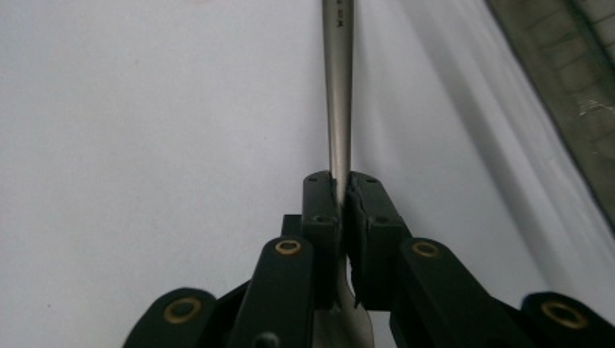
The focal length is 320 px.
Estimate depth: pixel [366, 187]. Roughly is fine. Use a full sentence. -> The camera is separated from pixel [366, 187] by 9 centimetres.
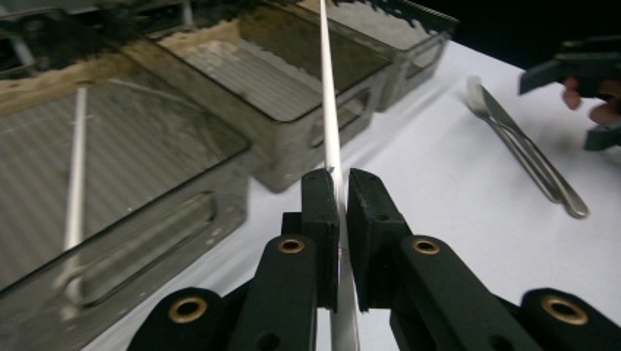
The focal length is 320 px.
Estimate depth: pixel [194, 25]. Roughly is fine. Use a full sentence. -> The camera is separated from pixel [194, 25] by 40 centimetres.
